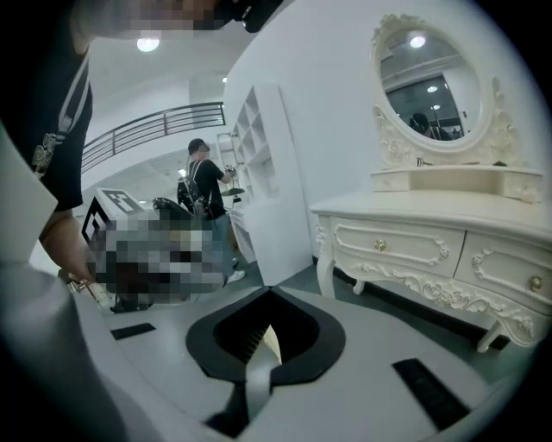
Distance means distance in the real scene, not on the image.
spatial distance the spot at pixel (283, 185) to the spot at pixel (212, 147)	107 inches
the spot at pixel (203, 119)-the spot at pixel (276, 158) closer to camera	the spot at pixel (276, 158)
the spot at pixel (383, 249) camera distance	12 inches
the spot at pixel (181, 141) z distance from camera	95 inches
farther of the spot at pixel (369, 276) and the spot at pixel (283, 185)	the spot at pixel (283, 185)
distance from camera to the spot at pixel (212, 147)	106 inches
